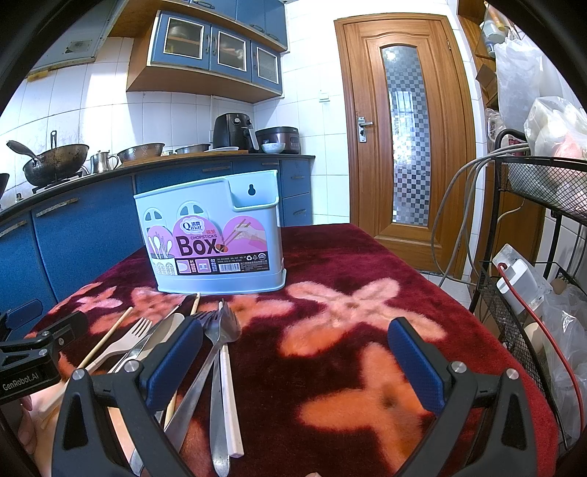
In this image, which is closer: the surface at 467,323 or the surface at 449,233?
surface at 467,323

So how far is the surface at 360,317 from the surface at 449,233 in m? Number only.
1.43

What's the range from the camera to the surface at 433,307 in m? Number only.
0.20

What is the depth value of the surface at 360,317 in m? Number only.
0.20

